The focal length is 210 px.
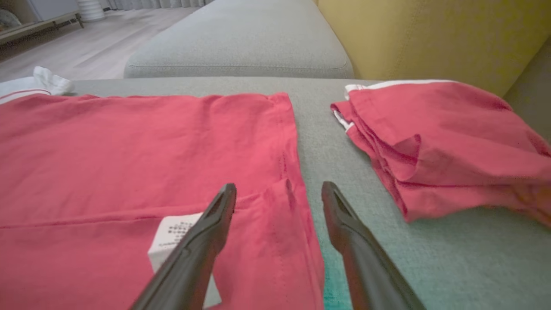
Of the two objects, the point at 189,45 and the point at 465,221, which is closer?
the point at 465,221

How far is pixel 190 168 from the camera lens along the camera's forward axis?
0.160 metres

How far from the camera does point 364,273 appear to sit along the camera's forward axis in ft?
0.207

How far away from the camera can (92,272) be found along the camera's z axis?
0.359 feet

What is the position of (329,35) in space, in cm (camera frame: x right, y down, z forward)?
(14.8, -37.7, 57.7)

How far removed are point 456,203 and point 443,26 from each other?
40.9 centimetres

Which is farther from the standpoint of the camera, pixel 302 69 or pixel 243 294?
pixel 302 69

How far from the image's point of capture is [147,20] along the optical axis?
2.304 m

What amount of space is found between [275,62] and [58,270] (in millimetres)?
461

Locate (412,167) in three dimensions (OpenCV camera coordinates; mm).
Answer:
(89, -3, 137)

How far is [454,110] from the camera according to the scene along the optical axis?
17.4 centimetres

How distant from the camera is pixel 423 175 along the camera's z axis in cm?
12.8

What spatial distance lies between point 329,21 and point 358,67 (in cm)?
47.7

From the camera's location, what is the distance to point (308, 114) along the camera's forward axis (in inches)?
8.80

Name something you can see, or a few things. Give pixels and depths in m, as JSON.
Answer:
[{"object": "yellow backrest", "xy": [431, 39], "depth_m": 0.374}]

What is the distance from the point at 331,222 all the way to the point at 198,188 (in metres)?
0.098

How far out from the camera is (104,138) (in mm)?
183

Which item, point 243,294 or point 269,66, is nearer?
point 243,294
